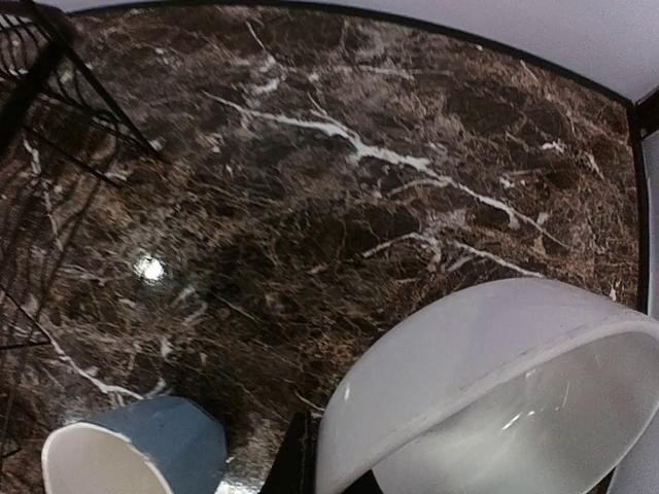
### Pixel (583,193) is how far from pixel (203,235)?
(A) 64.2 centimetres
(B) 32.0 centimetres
B

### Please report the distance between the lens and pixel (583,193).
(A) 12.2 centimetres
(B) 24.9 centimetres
B

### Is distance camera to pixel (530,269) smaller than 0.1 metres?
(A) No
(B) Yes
A

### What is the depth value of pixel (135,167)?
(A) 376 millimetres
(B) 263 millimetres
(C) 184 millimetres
B

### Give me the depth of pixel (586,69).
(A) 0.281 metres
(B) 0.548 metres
A

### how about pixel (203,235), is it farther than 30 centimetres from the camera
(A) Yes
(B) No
B

